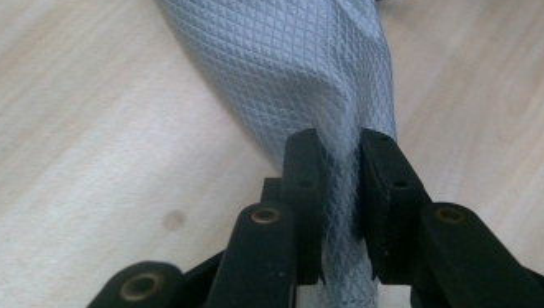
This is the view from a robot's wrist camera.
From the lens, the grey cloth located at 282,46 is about 91 millimeters away.
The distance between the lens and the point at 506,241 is 131 millimeters.
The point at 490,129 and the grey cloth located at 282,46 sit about 100 millimeters from each other.
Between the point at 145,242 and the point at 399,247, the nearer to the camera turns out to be the point at 399,247.
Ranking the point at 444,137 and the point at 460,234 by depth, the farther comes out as the point at 444,137.
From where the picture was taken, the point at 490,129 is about 138 millimeters away.
